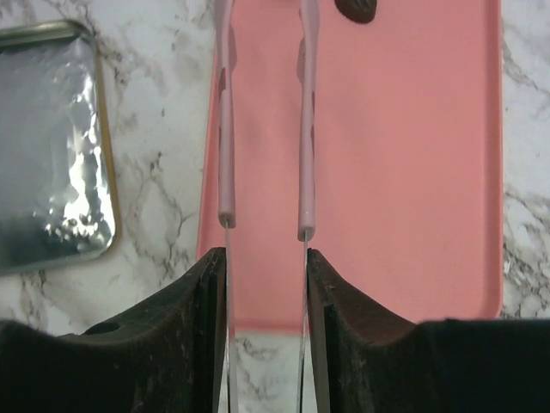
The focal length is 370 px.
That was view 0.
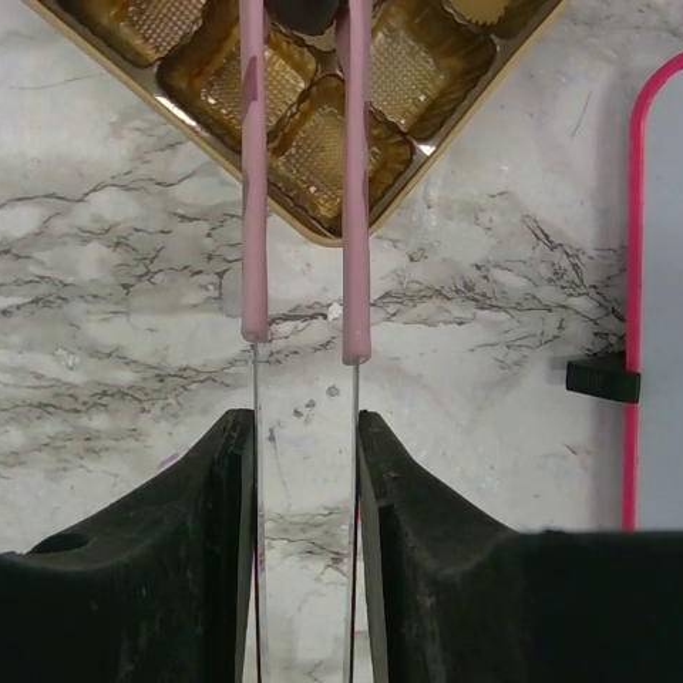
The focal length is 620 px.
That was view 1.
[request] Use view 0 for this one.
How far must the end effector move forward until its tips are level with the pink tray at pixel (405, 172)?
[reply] 12.3 cm
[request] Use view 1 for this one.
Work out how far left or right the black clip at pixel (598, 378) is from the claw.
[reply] 12.0 cm right
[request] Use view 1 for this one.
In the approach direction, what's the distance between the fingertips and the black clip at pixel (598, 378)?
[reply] 7.7 cm
